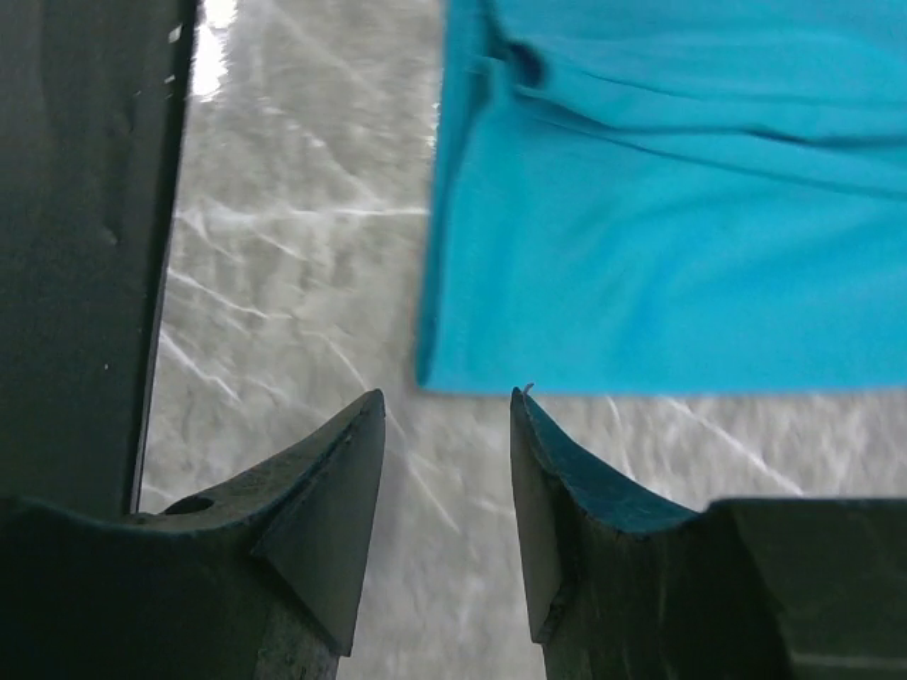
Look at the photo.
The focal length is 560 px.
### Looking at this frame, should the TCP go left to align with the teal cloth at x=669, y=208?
Nope

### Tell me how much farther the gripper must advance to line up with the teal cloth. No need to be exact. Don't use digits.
Ten centimetres

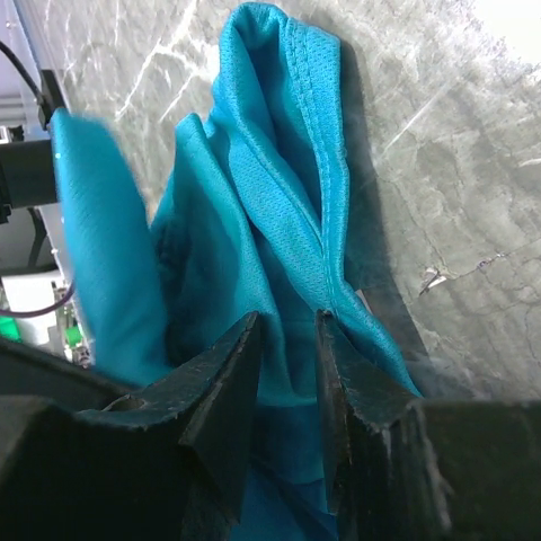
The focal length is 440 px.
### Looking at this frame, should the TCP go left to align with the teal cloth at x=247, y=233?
Yep

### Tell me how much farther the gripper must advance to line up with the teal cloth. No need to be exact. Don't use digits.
Two centimetres

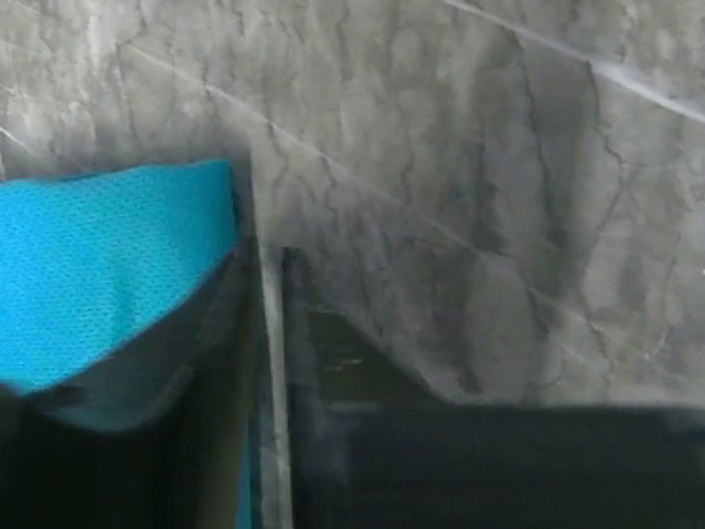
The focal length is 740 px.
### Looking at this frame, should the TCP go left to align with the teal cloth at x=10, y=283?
Yep

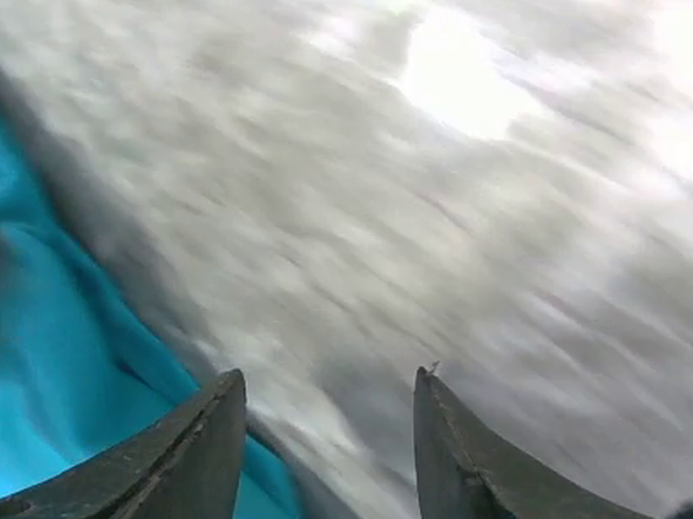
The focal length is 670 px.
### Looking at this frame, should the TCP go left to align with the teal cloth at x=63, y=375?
Yep

